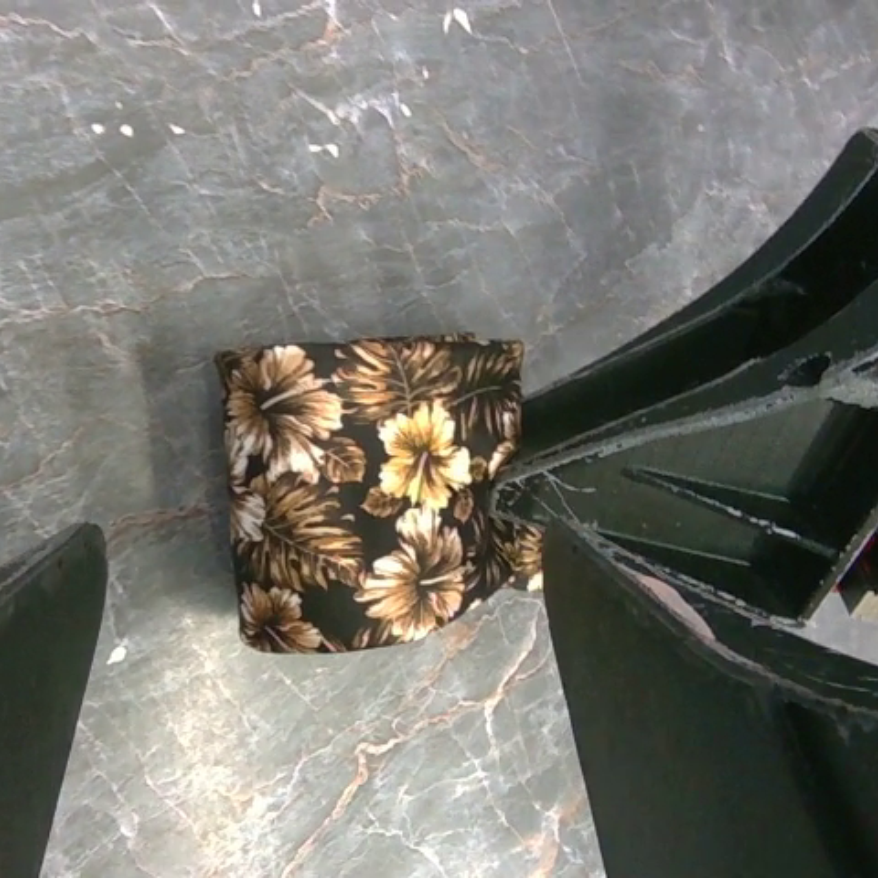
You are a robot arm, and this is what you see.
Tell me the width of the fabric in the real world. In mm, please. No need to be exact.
64

